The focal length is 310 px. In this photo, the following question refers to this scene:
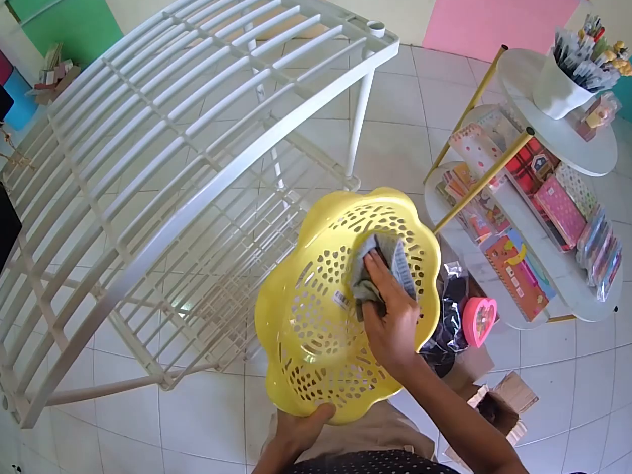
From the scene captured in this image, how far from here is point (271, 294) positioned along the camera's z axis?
0.235 metres

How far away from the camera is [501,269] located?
79.3 cm

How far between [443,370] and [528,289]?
377mm

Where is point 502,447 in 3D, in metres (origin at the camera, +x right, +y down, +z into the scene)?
(0.210, 0.237, 0.243)

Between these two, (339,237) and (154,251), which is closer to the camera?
(339,237)

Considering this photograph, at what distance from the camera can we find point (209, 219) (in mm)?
432

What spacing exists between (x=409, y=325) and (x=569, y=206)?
499 millimetres

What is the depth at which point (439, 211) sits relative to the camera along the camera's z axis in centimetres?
82.9

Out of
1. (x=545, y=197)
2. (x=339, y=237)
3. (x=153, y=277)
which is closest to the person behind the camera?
(x=339, y=237)

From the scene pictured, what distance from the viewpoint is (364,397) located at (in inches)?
13.33

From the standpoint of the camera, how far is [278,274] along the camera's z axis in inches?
9.39

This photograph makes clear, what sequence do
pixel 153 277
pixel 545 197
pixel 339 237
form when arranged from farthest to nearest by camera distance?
pixel 545 197
pixel 153 277
pixel 339 237

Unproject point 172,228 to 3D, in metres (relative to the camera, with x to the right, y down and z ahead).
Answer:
(-0.212, -0.015, 0.423)

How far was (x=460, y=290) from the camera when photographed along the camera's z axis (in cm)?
69.9

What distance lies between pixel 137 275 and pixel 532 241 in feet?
2.356

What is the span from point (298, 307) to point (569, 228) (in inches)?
22.68

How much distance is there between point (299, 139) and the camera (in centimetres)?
46.0

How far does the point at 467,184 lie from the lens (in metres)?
0.755

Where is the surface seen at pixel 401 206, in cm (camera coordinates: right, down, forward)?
(9.3, -3.4, 33.0)

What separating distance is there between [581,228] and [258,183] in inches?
25.75

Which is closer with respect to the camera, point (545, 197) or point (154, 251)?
point (154, 251)

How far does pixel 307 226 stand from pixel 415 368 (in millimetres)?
213
